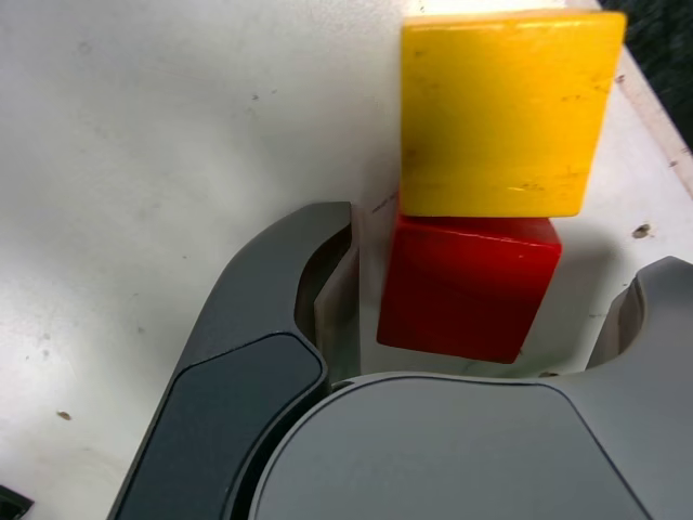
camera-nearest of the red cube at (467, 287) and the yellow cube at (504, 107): the yellow cube
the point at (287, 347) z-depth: 7.4 cm
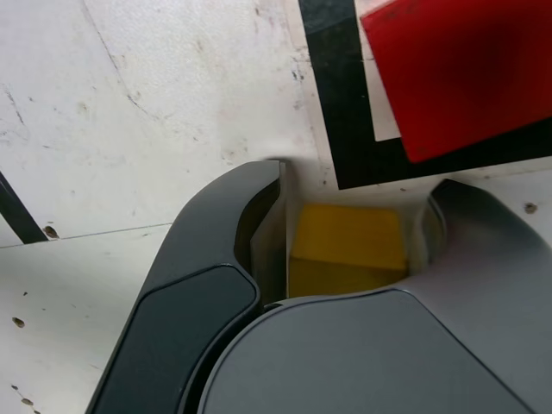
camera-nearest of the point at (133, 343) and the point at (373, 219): the point at (133, 343)
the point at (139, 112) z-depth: 14.4 cm
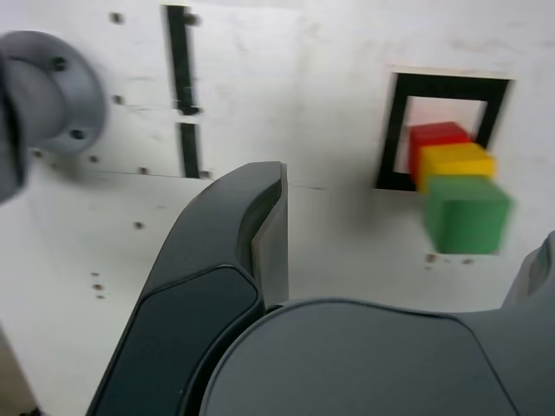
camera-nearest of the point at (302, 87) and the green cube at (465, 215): the green cube at (465, 215)
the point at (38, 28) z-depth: 28.7 cm
